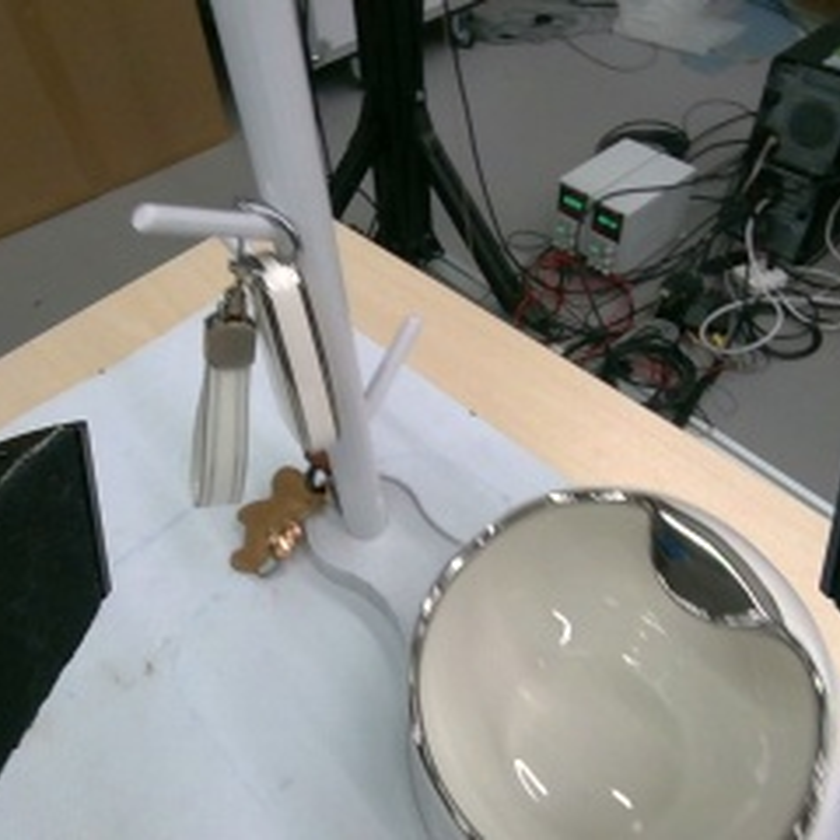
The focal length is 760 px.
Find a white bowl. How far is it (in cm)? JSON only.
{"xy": [624, 708], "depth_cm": 27.6}
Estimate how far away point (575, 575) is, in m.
0.275
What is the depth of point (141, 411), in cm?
44.8
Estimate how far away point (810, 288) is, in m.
1.359
